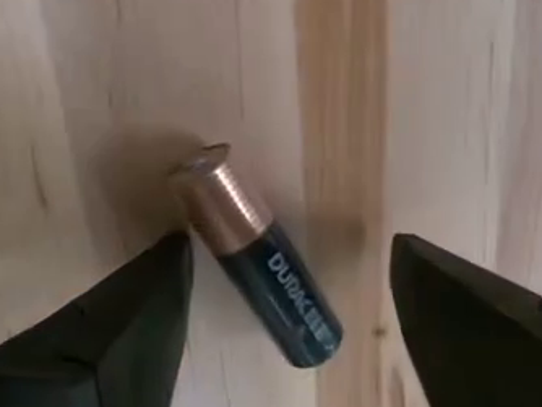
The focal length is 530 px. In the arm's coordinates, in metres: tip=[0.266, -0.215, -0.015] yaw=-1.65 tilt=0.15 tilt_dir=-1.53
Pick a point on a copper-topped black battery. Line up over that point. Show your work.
Copper-topped black battery: at (257, 263)
Where the gripper would land: (297, 257)
Gap right in the picture ≈ -0.011 m
Gap up in the picture ≈ 0.008 m
Picture right, in the arm's axes = (cos(yaw), sin(yaw)) = (cos(-1.65), sin(-1.65)) = (-0.079, -0.997)
Picture up, in the arm's axes = (-sin(yaw), cos(yaw)) = (0.997, -0.079)
Move = gap right × picture right + gap up × picture up = -0.011 × (-0.079, -0.997) + 0.008 × (0.997, -0.079) = (0.009, 0.010) m
Goal = tip + move = (0.266, -0.215) + (0.009, 0.010) = (0.275, -0.205) m
Length of the move = √(0.009² + 0.010²) = 0.013 m
Lined up to begin with (within 0.02 m)? 0.013 < 0.02, so yes
